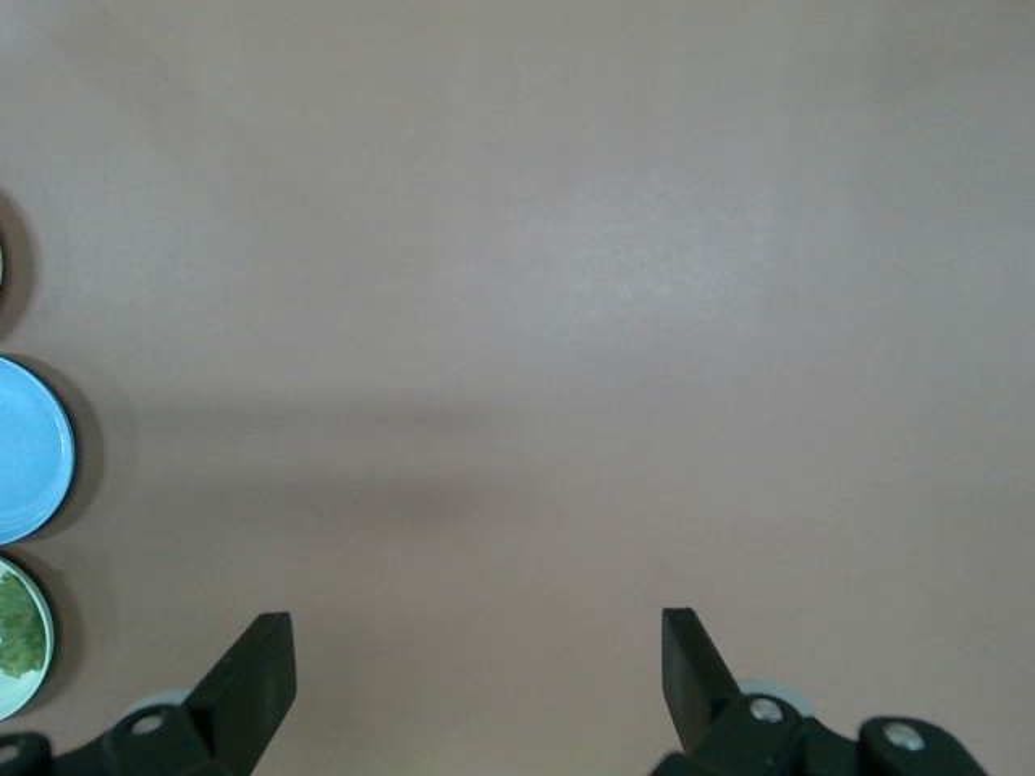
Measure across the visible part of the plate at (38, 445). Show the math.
Physical size ≈ 15.3 cm
Opposite edges: (37, 379), (37, 529)
Apparent size = 529 - 379 = 150 px
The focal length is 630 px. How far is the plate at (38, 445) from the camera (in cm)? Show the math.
Depth = focal length * physical size / apparent size = 630 * 15.3 / 150 = 64.3 cm
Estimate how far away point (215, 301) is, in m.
0.622
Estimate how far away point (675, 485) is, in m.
0.640
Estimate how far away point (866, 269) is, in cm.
61.5
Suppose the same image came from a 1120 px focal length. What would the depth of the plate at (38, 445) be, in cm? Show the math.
Depth = focal length * physical size / apparent size = 1120 * 15.3 / 150 = 114.2 cm
